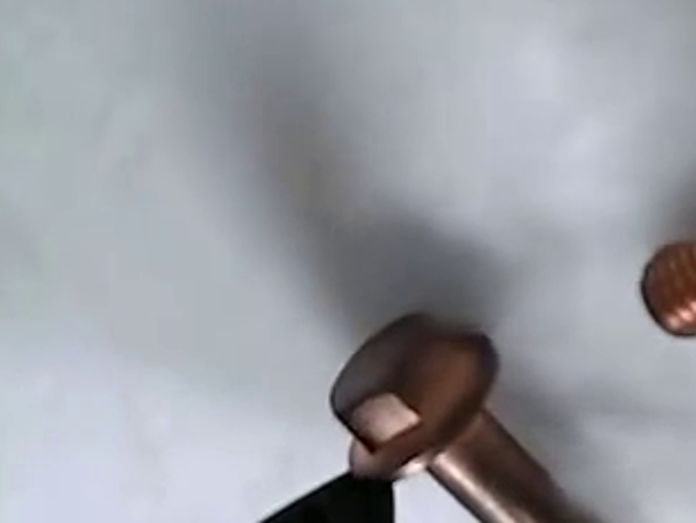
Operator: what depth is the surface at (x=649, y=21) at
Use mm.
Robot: 92 mm
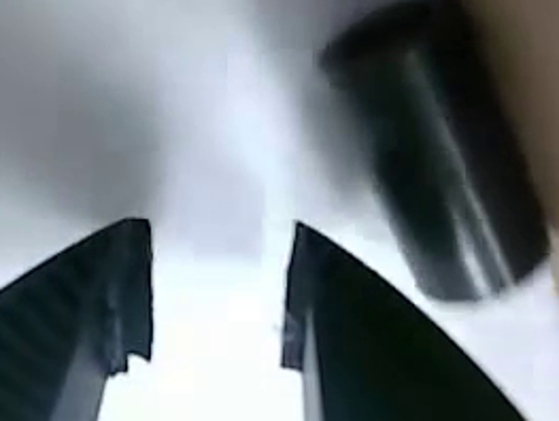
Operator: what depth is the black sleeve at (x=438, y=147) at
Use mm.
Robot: 115 mm
